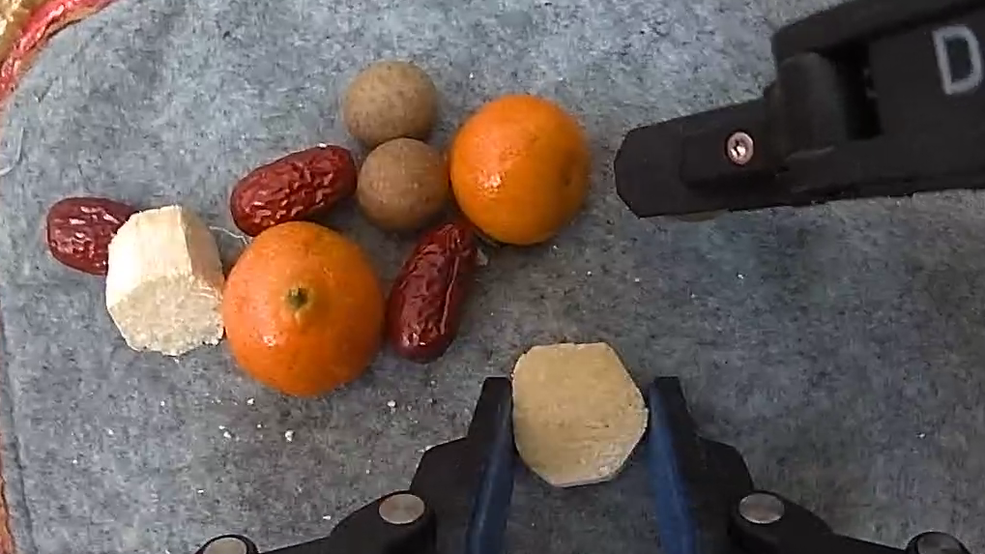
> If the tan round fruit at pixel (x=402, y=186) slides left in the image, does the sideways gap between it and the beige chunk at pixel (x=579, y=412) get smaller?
no
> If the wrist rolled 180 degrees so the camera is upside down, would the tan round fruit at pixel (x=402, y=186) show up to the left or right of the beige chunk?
right
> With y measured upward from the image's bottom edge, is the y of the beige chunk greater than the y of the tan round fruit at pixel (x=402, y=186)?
no
